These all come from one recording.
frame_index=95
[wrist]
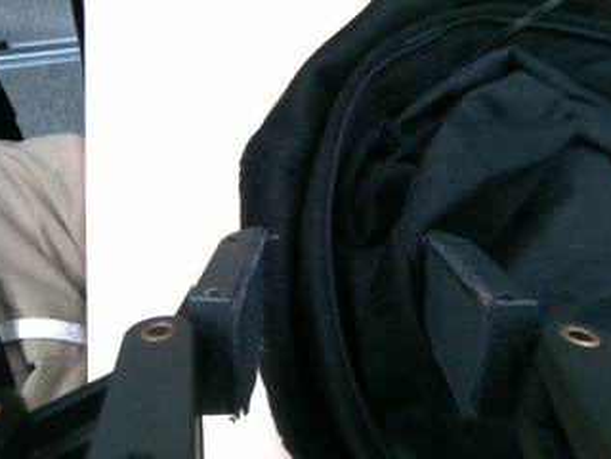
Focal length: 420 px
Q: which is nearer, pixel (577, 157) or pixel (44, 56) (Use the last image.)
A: pixel (577, 157)
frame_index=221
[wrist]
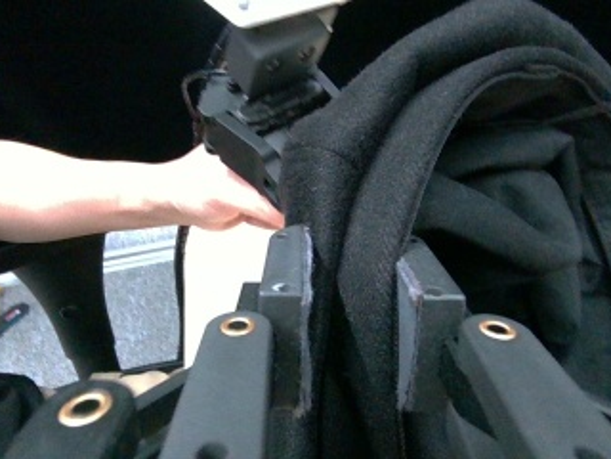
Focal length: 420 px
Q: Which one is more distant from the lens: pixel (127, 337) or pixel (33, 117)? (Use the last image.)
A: pixel (127, 337)
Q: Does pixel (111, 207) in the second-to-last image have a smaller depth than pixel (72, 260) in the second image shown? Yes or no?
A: yes
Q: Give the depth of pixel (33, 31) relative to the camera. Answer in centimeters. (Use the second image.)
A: 49.4
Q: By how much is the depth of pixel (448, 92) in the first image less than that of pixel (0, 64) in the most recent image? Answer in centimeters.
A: 33.3
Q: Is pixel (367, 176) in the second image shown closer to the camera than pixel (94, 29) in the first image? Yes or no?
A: yes
